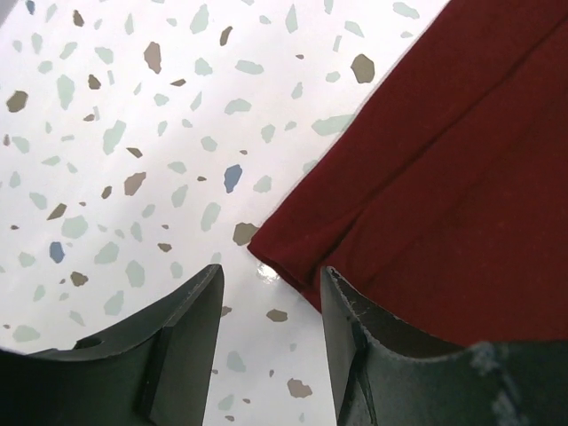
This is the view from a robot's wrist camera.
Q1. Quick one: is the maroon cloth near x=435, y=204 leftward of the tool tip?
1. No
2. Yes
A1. 1

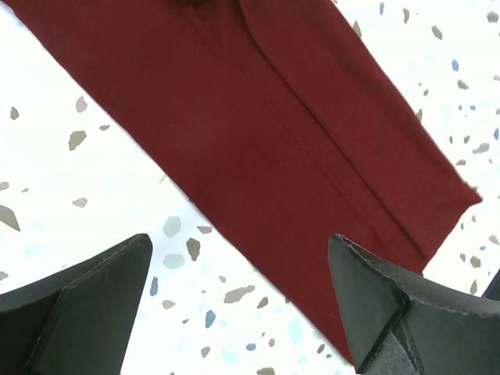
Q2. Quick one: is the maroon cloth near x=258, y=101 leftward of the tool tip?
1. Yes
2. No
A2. 2

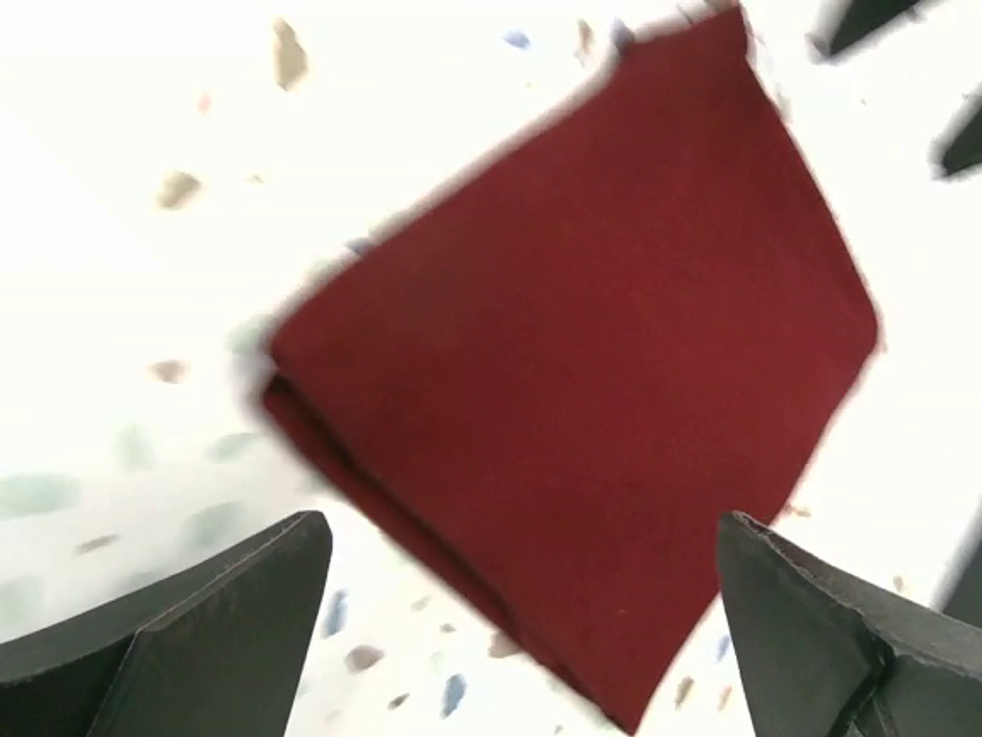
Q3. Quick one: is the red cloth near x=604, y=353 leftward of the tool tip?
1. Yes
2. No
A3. 2

